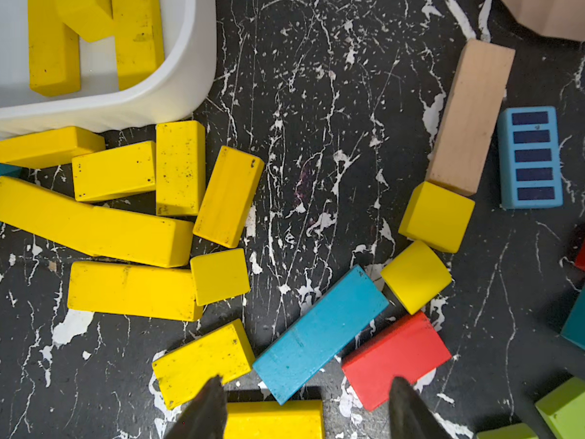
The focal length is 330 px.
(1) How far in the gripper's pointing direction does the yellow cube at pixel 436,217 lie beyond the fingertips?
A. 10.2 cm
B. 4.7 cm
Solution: A
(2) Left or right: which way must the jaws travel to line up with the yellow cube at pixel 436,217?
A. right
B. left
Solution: A
